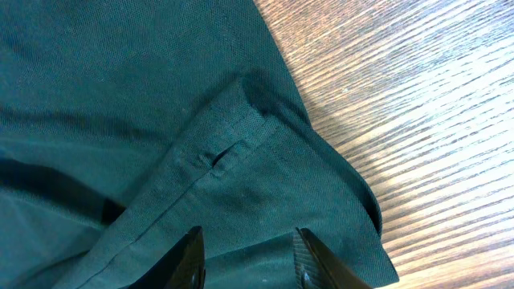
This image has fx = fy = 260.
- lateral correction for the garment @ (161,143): Left
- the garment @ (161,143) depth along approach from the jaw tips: 0.072 m
